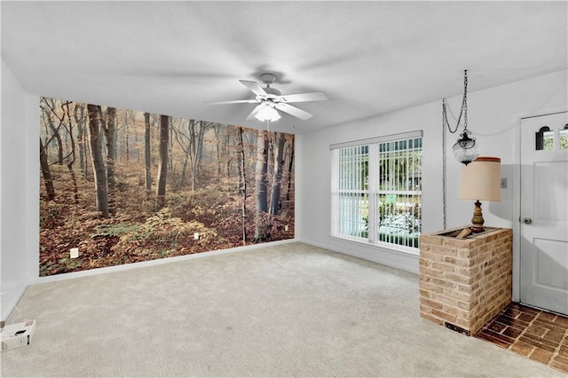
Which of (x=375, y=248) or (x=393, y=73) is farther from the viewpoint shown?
(x=375, y=248)

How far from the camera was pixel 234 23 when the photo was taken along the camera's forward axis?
6.57 feet

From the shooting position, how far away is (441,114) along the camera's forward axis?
377 centimetres

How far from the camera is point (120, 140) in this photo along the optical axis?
4.32 metres

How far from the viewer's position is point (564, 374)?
1881mm

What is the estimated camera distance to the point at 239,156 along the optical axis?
5.48 metres

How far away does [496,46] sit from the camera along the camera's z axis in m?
2.33

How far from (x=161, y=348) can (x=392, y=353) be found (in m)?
1.78

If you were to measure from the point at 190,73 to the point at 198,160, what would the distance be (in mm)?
2300

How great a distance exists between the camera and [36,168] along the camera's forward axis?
371 cm

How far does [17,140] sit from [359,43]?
3.92 meters

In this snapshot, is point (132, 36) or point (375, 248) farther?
point (375, 248)

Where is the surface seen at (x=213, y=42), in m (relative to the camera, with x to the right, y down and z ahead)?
(-0.57, -1.19, 2.25)

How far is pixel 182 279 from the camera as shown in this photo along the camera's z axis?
3.75 metres

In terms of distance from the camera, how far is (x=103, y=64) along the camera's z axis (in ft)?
8.79

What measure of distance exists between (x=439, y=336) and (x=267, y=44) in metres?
2.82

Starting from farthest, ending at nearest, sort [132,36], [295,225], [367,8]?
[295,225]
[132,36]
[367,8]

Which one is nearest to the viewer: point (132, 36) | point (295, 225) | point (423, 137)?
point (132, 36)

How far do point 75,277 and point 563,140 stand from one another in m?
6.12

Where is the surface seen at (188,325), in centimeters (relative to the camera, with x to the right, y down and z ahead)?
(-87, 124, 252)

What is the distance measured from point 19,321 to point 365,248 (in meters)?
4.45

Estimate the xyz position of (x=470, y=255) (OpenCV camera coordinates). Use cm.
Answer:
(160, 57, 237)

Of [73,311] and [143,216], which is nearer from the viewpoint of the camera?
[73,311]
